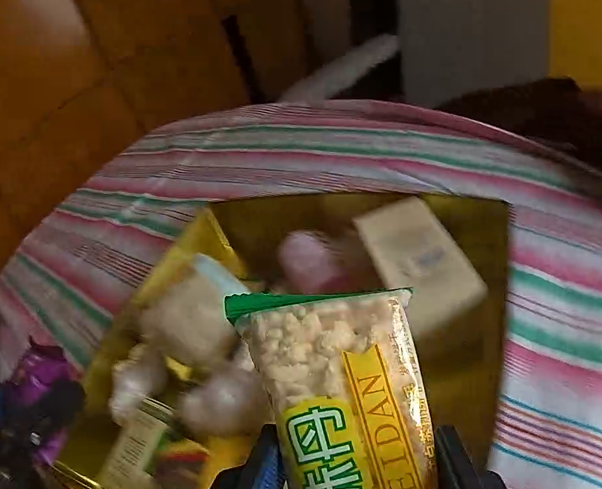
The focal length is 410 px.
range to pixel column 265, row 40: 1.234 m.
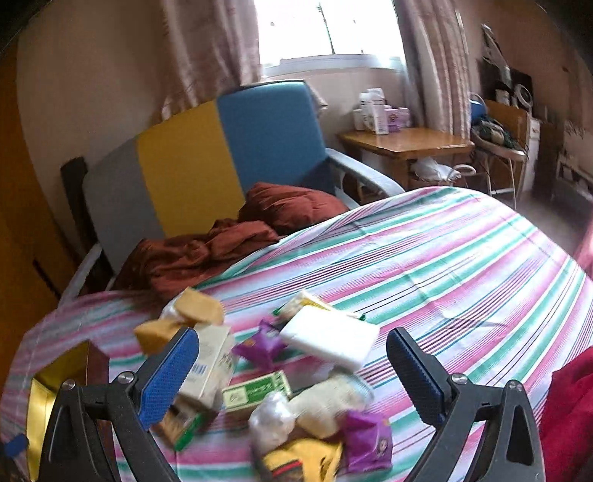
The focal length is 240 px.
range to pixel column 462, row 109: 0.979 m.
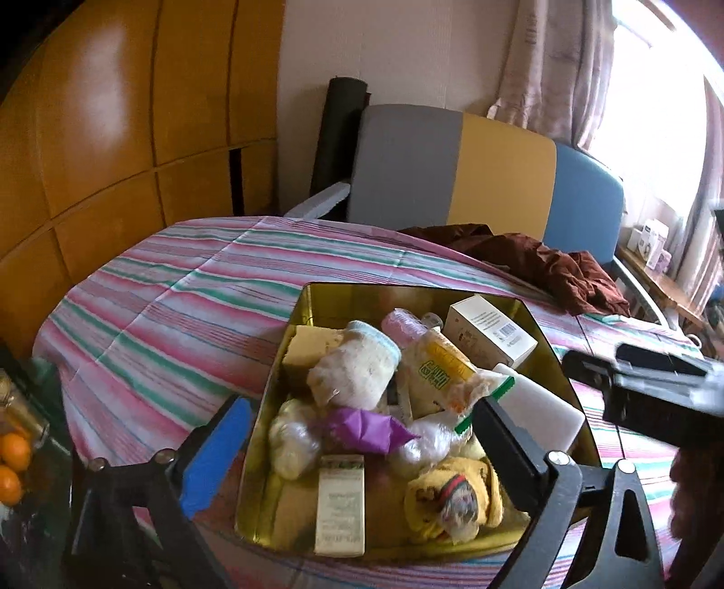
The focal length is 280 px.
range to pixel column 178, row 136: 0.621 m.
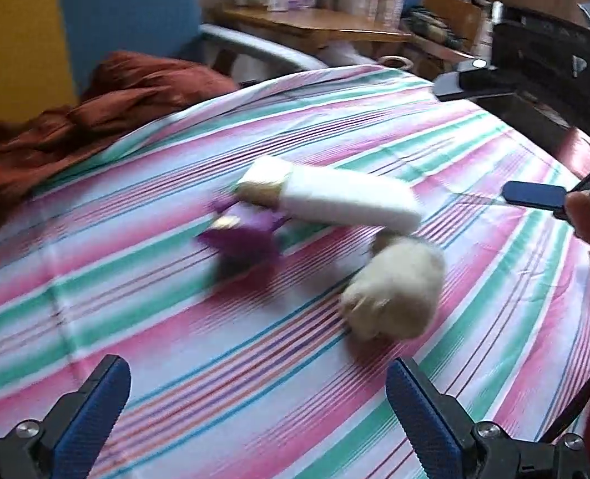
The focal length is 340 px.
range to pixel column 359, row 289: 0.193 m.
